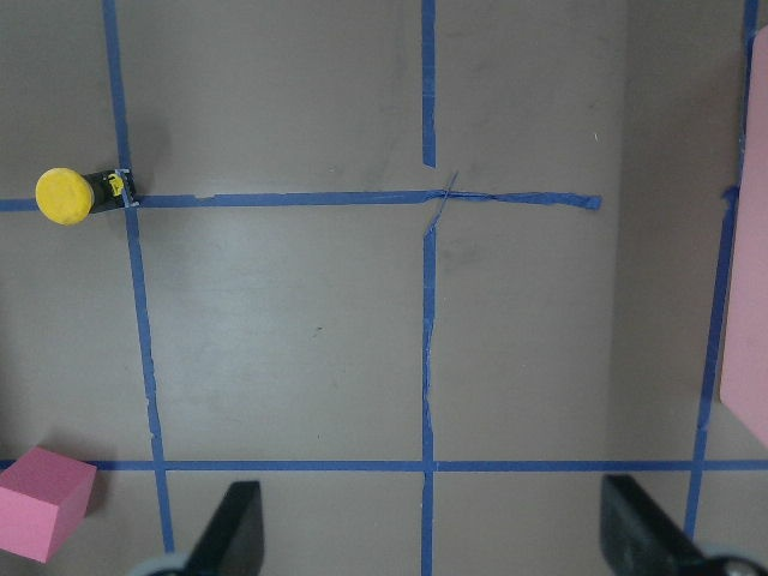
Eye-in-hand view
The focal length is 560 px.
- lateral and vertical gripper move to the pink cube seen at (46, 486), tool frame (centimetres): left by 30, down by 14
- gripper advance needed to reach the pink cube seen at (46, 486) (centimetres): 29
